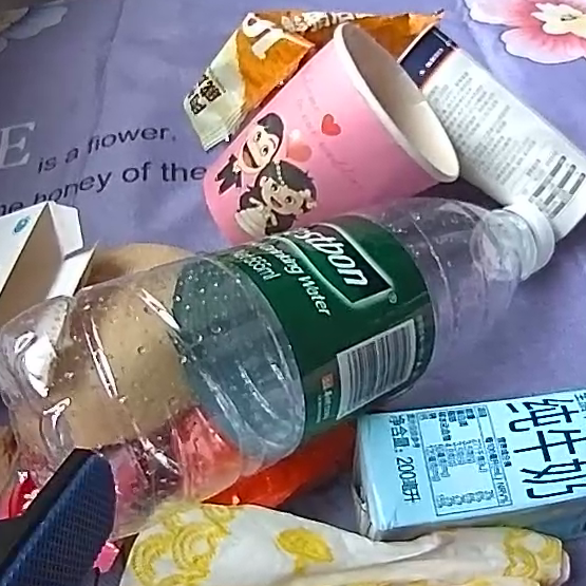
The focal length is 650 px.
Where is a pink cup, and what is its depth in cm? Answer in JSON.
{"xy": [326, 139], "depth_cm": 22.6}
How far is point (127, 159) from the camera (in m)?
0.326
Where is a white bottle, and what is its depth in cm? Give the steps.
Position in the image: (511, 134)
Edge pixels: (401, 61), (583, 216)
Size in pixels = sqrt((583 - 401)**2 + (216 - 61)**2) = 239 px
Real size ~ 10.8 cm
Distance = focal length * real size / size in pixels = 650 * 10.8 / 239 = 29.4 cm
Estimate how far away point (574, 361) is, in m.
0.267
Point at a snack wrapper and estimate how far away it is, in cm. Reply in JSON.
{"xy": [263, 60], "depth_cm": 26.0}
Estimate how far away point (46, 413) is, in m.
0.130
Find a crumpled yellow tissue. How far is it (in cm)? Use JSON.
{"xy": [332, 572], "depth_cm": 16.7}
